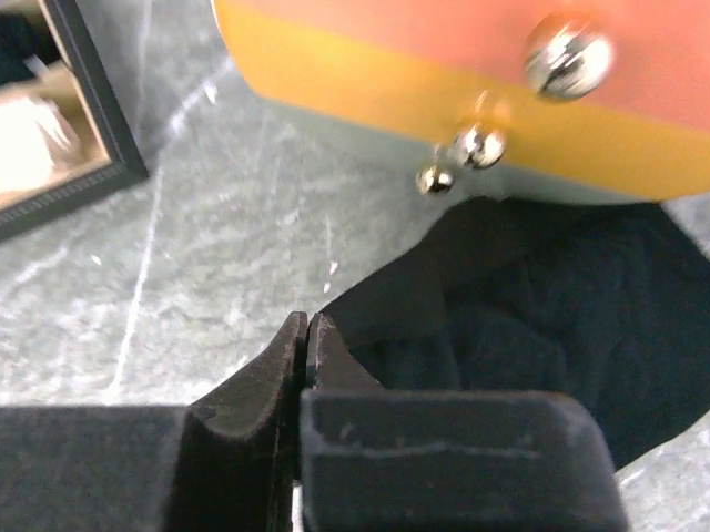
farther one between the surface at (2, 248) and the surface at (405, 102): surface at (2, 248)
dist the surface at (696, 361) to the surface at (84, 217) (cm): 40
the surface at (231, 220) observed depth (cm): 33
distance camera to the surface at (84, 217) (cm): 33
the surface at (208, 288) depth (from camera) (cm): 33
estimated 3D distance, the surface at (645, 458) to the surface at (405, 102) (cm): 31
the surface at (696, 361) depth estimate (cm): 28
the surface at (645, 458) range from camera (cm): 34
